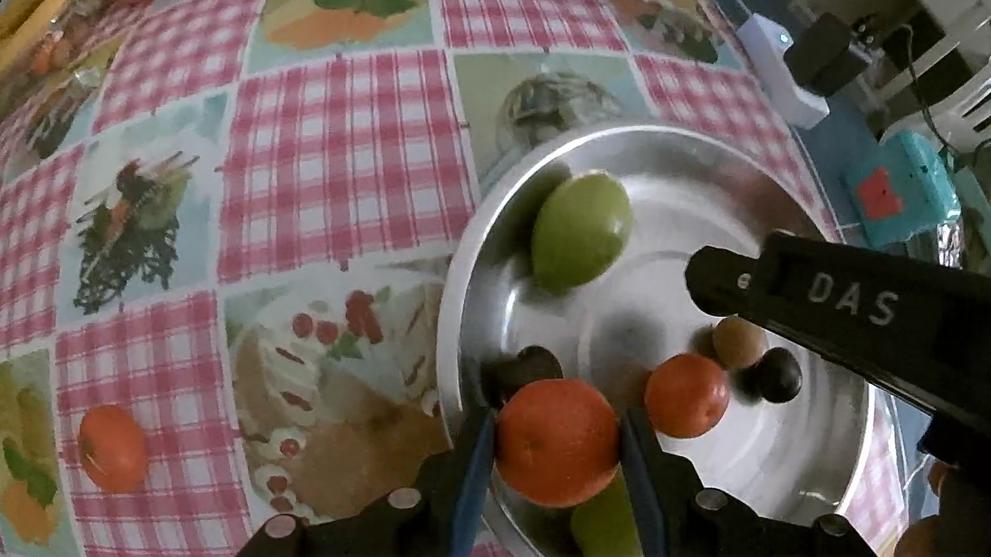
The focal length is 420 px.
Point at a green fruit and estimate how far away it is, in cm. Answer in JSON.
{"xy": [585, 224], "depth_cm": 16.2}
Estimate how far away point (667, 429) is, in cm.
16.4
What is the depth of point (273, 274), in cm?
15.0
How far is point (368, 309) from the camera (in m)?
0.160
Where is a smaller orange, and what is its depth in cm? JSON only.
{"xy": [688, 386], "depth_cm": 16.0}
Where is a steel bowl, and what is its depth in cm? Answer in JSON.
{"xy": [792, 460], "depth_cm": 19.7}
